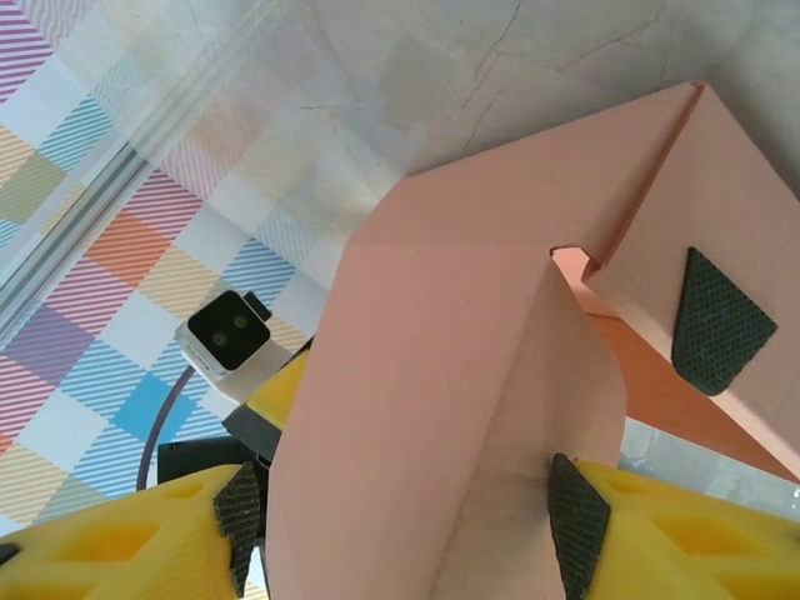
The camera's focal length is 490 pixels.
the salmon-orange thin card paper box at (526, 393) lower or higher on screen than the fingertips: Higher.
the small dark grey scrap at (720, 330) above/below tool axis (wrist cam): 26 millimetres up.
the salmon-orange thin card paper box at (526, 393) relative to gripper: 24 millimetres to the right / 15 millimetres up / 10 millimetres forward.
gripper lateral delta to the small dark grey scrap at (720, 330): 61 millimetres to the right.
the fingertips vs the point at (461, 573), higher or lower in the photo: Higher.
